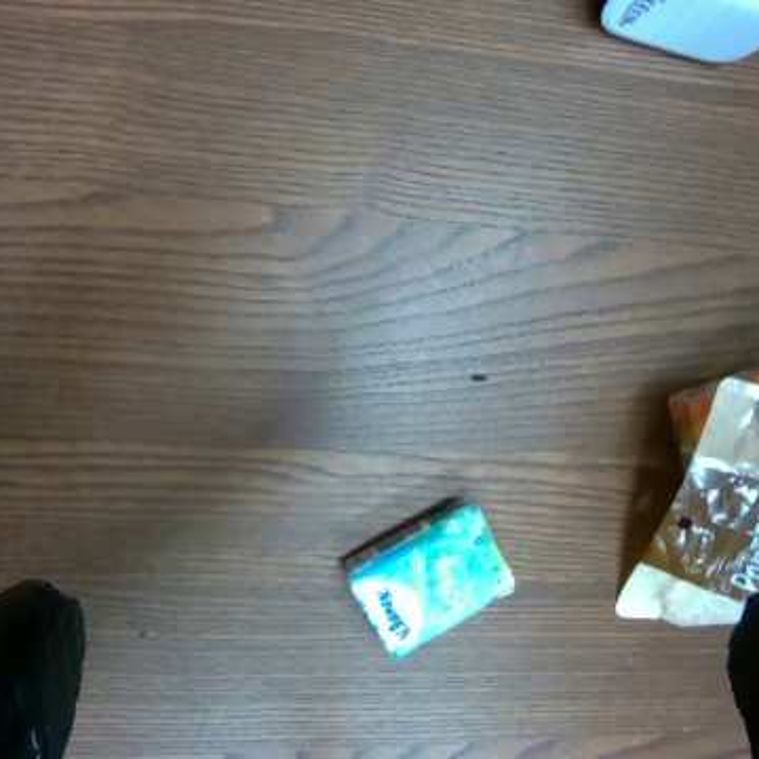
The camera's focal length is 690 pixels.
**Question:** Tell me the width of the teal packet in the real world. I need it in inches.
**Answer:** 2.9

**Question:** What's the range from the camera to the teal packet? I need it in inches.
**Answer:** 13.4

